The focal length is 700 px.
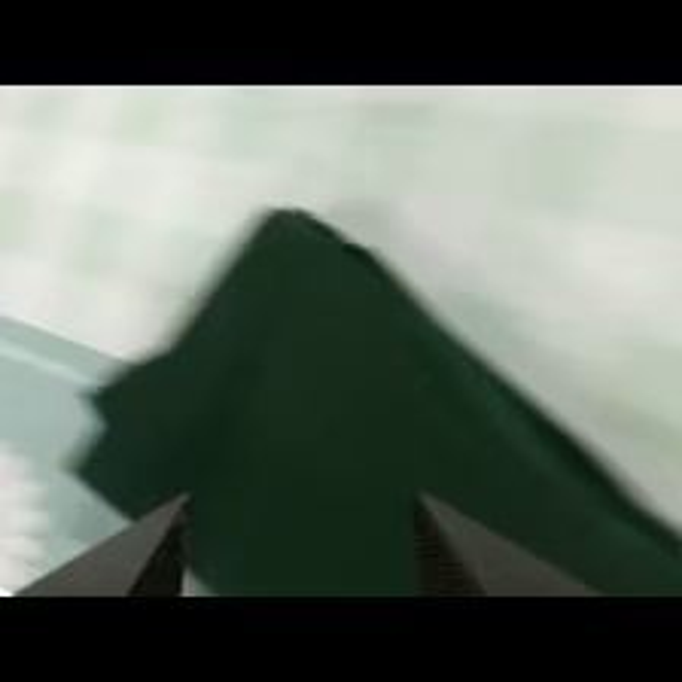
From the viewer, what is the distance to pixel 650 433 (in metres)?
0.272

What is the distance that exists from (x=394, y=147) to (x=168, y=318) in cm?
15.6

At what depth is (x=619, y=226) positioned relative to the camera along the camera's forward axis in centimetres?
28.0

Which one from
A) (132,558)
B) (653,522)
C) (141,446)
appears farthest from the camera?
(141,446)

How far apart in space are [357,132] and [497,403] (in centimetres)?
15.0

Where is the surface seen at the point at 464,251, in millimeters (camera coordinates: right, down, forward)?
(75, -57, 312)

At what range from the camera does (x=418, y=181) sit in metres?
0.325

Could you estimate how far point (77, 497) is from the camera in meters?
0.426

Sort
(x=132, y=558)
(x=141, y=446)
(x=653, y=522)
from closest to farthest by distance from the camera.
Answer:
(x=132, y=558)
(x=653, y=522)
(x=141, y=446)

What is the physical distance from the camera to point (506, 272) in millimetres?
302

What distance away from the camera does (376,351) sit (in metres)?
0.322

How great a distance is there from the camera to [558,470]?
0.932 feet

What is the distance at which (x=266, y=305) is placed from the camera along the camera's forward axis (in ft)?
1.149

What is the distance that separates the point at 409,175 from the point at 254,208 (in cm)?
8.8

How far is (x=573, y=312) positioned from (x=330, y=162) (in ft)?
0.462

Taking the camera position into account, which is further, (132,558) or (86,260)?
(86,260)

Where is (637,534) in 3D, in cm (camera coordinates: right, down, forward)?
(13.1, 6.0, 26.9)

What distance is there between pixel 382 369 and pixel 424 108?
12.4cm

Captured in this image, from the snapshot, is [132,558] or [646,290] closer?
[132,558]

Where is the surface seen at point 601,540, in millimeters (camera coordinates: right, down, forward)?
(120, 63, 274)

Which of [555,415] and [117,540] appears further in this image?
[555,415]

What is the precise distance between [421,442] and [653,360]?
9.7 centimetres

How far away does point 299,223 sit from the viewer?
0.347 meters
